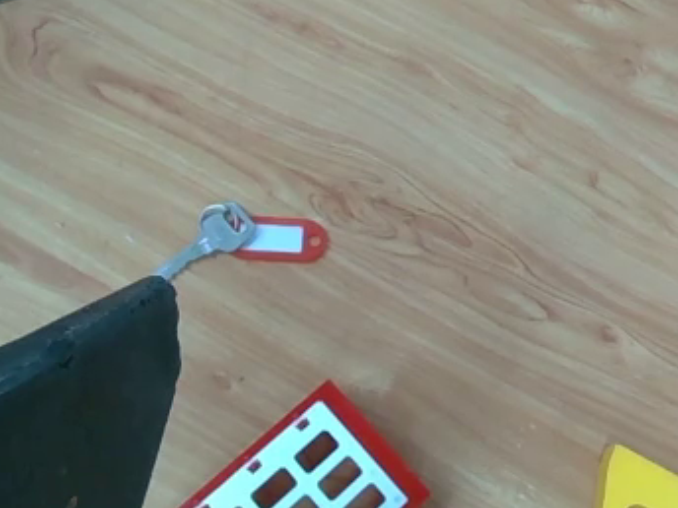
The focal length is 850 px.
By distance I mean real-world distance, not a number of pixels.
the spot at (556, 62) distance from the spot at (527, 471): 8.7 inches.
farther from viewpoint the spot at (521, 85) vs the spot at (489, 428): The spot at (521, 85).
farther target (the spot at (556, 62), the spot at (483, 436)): The spot at (556, 62).
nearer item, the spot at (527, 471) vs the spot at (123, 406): The spot at (123, 406).
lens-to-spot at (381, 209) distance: 16.7 inches.
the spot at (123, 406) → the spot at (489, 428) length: 11.1 inches.
